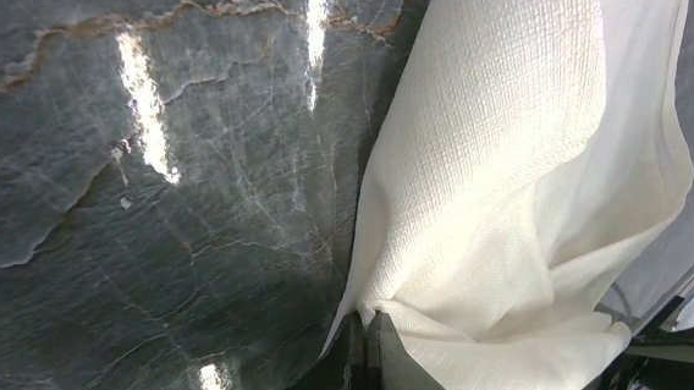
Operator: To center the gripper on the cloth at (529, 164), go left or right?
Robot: Right.
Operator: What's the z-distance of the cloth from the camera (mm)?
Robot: Close to 132 millimeters.
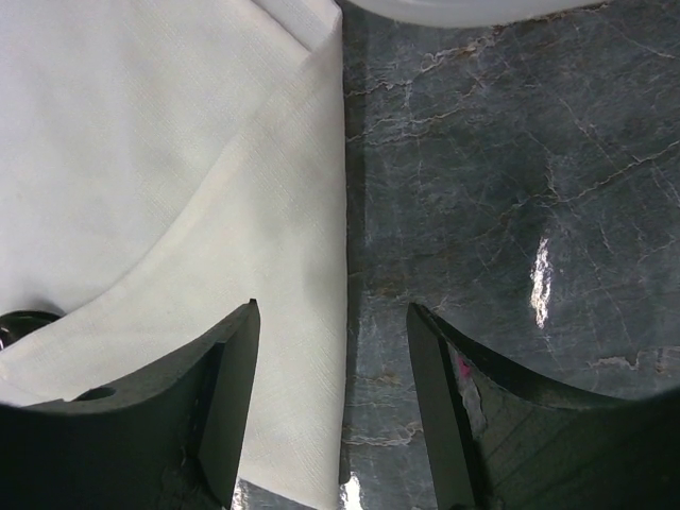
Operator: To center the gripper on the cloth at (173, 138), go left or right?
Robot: Left.
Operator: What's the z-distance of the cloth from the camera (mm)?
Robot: Close to 200 millimeters.
